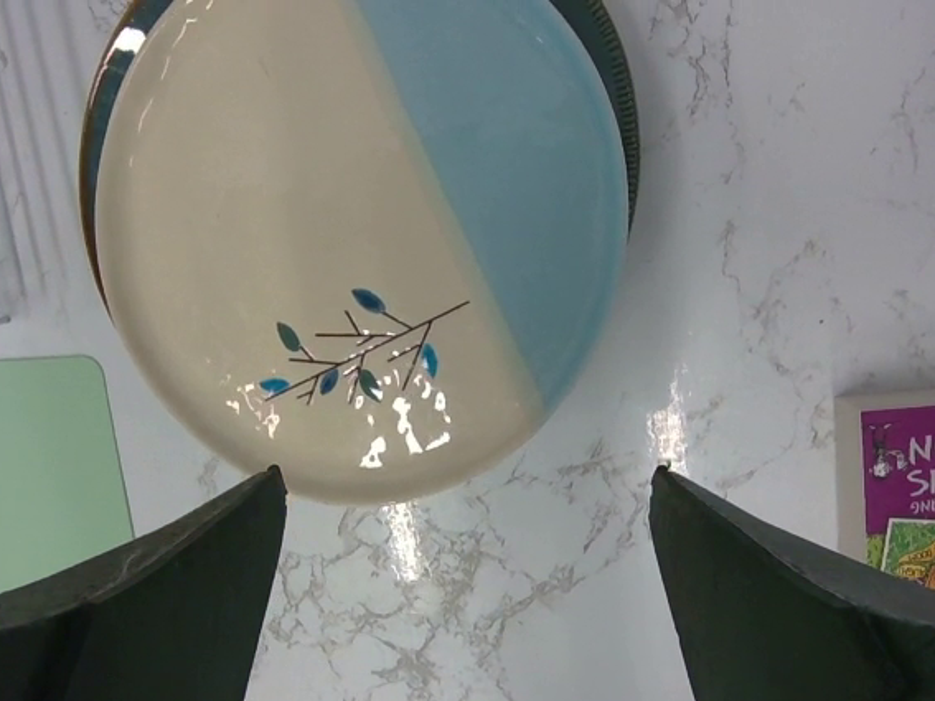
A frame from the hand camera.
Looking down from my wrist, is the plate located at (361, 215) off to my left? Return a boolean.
true
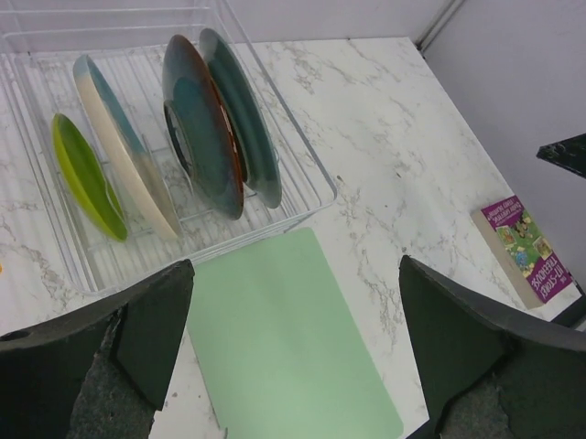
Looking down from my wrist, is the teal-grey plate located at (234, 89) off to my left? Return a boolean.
true
